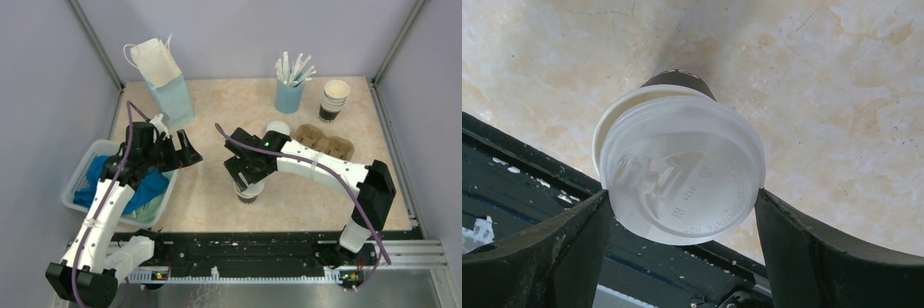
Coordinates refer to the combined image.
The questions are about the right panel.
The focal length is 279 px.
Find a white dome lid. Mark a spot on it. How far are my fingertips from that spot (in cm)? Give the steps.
Where the fingertips would meet: at (684, 194), depth: about 14.9 cm
White dome lid: at (683, 170), depth: about 13.4 cm
Ahead = object depth - fingertip depth = 13.4 - 14.9 = -1.5 cm
Right of the fingertips: about 0.0 cm
Down from the fingertips: about -1.3 cm
Straight-line distance = sqrt(ahead^2 + right^2 + down^2) = sqrt((-1.5)^2 + 0.0^2 + (-1.3)^2) = 2.0 cm
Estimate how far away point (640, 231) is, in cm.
15.1
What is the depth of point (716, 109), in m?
0.128
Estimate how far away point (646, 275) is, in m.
0.367
